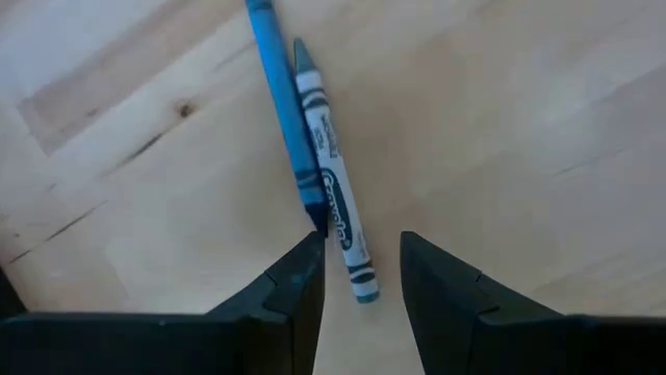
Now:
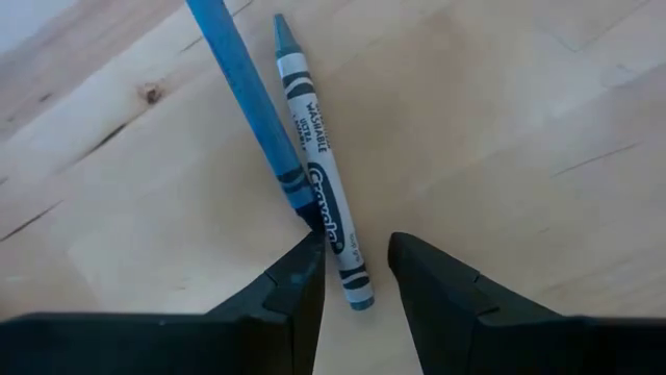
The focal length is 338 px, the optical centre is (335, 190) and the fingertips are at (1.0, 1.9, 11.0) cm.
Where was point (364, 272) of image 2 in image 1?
[370, 268]
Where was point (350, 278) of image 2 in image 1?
[356, 273]
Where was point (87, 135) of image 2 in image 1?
[127, 145]
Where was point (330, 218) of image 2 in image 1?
[339, 217]
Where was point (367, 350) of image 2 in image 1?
[372, 342]
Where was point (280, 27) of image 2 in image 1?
[298, 49]
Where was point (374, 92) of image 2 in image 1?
[378, 105]
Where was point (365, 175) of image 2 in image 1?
[372, 178]
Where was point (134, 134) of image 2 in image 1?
[169, 144]
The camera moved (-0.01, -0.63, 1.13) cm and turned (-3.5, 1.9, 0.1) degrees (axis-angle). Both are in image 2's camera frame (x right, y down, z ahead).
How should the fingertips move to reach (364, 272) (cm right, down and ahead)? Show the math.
Same point in image 1: (370, 268)
Lens distortion: small
Without the rotation = (370, 268) rotated by (3.5, -1.9, -0.1) degrees = (358, 246)
Shift in y = 246 − 272 = -26 px
Pixels from centre = 246 − 190 = 56 px
Depth = (focal length × move down − pixels from centre × move ahead) ÷ shift = (338 × (-0.63) − 56 × 1.13) ÷ (-26) = (-212.94 − 63.28) ÷ (-26) = -276.22 ÷ (-26) = 10.6 cm
Right of the camera = (x − centre x) × depth ÷ focal length = (364 − 335) × 10.6 ÷ 338 = 0.9 cm
Down from the camera = (y − centre y) × depth ÷ focal length = (272 − 190) × 10.6 ÷ 338 = 2.6 cm
Offset = (right, down, depth) − fingertips = (0.9, 2.6, 10.6) − (1.0, 1.9, 11.0) = (-0.1, 0.7, -0.4) cm
If I closed now, would that point be between the fingertips? yes
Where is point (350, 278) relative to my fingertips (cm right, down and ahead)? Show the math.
Same point in image 1: (356, 273)
Lens distortion: small
Without the rotation = (356, 273) rotated by (3.5, -1.9, -0.1) degrees = (345, 251)
Shift in y = 251 − 278 = -27 px
Pixels from centre = 251 − 190 = 61 px
Depth = (focal length × move down − pixels from centre × move ahead) ÷ shift = (338 × (-0.63) − 61 × 1.13) ÷ (-27) = (-212.94 − 68.93) ÷ (-27) = -281.87 ÷ (-27) = 10.4 cm
Right of the camera = (x − centre x) × depth ÷ focal length = (350 − 335) × 10.4 ÷ 338 = 0.5 cm
Down from the camera = (y − centre y) × depth ÷ focal length = (278 − 190) × 10.4 ÷ 338 = 2.7 cm
Offset = (right, down, depth) − fingertips = (0.5, 2.7, 10.4) − (1.0, 1.9, 11.0) = (-0.5, 0.8, -0.6) cm
If I closed now, would that point be between the fingertips? yes
